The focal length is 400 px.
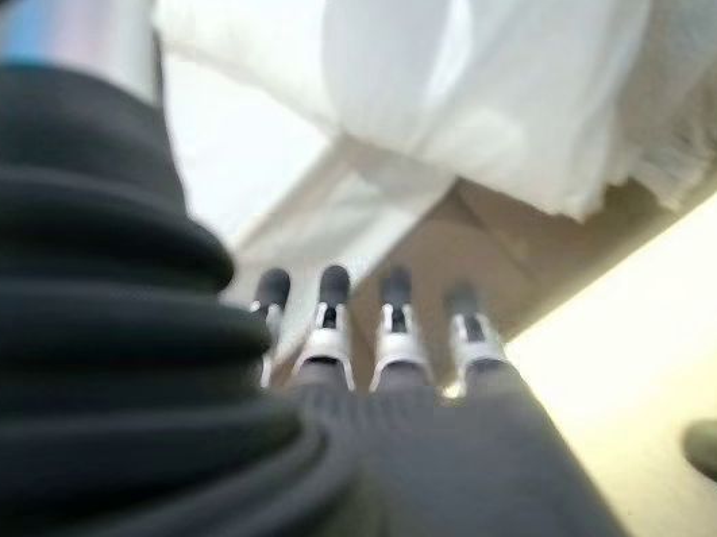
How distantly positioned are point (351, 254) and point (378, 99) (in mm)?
223

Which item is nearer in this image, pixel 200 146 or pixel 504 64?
pixel 504 64

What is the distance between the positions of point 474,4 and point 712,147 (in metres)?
0.265

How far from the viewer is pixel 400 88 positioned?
1.130 ft

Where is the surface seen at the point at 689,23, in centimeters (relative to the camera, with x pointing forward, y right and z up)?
(33.0, 25.6, 19.0)

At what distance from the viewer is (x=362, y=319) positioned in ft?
1.695

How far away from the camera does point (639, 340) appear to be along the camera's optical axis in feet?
1.636

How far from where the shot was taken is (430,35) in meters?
0.328

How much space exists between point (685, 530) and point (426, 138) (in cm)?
46.6

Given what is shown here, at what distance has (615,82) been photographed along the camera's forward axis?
13.41 inches

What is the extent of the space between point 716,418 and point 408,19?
49.7 cm

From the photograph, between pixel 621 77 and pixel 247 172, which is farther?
pixel 247 172

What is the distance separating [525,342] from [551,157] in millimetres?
307

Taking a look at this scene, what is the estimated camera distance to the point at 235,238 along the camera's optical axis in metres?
0.492

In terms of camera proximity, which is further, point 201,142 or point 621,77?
point 201,142

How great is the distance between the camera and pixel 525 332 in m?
0.560

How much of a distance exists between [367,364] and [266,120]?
326 mm

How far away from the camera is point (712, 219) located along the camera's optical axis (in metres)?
0.490

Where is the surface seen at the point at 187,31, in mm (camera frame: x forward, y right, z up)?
(608, -260, 359)

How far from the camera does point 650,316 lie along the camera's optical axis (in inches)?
19.76

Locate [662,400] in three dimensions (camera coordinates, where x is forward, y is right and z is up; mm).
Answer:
(465, 336, -147)
